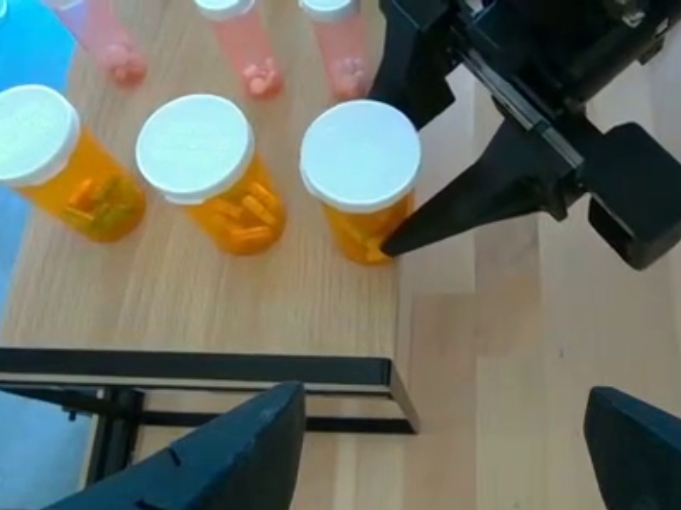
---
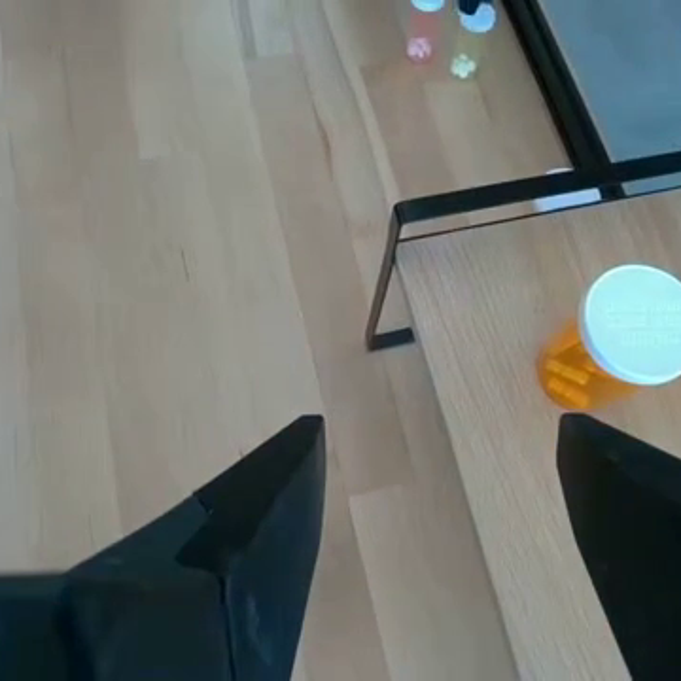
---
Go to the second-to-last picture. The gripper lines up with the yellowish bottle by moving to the left.
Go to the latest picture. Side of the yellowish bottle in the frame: right.
